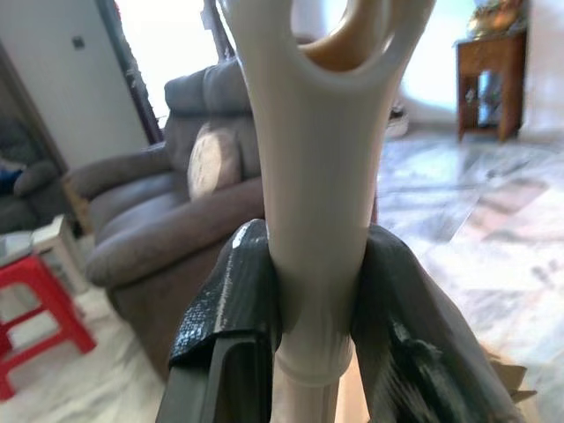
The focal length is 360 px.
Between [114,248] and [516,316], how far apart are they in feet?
3.634

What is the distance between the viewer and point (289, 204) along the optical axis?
2.58 inches

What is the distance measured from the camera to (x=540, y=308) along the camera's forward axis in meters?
1.034

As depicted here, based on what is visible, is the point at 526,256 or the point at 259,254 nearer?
the point at 259,254

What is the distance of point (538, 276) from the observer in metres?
1.149

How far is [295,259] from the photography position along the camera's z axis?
71 mm

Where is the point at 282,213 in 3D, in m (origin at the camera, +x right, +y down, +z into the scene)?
(0.000, 0.001, 0.068)

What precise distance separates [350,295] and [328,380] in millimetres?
34

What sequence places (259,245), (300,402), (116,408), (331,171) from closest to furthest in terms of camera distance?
1. (331,171)
2. (259,245)
3. (300,402)
4. (116,408)

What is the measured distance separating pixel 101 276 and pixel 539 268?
1316 mm

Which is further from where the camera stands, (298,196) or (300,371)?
(300,371)

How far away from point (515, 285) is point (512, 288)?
20mm

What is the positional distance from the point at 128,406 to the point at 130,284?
1.581ft

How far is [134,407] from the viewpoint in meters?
1.057

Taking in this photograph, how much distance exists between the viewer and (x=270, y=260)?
0.252ft

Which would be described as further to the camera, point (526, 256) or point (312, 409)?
point (526, 256)

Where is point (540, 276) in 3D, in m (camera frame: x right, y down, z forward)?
(0.826, 0.210, 1.147)

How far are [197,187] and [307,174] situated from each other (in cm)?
112.5

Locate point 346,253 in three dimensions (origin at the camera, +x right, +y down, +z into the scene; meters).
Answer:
(0.013, 0.008, 0.072)

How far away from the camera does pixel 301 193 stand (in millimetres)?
63

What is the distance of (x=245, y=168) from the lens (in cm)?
115.0

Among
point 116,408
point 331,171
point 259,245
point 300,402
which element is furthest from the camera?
point 116,408

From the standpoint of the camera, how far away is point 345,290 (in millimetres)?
78
